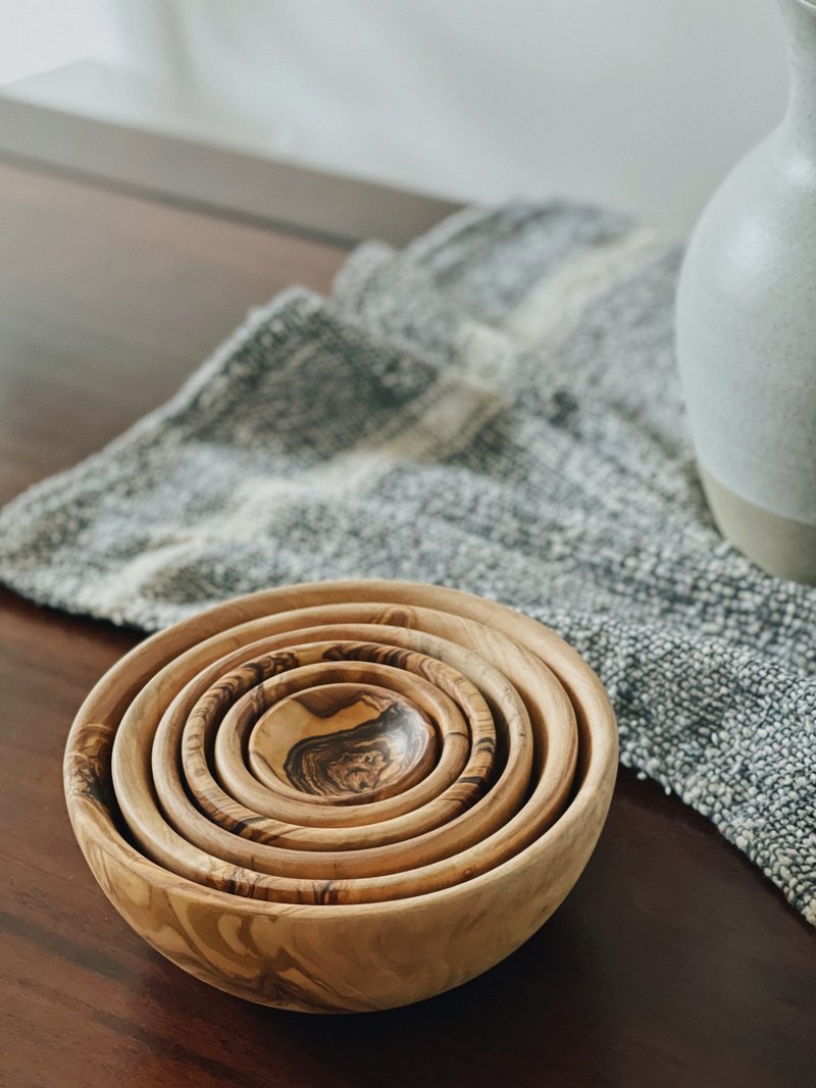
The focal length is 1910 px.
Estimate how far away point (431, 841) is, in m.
0.553
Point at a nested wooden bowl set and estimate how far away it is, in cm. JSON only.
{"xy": [344, 790], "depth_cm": 59.6}
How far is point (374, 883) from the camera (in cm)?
53.7
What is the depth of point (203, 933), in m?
0.536
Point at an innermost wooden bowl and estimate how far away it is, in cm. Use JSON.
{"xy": [343, 742], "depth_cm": 61.4}
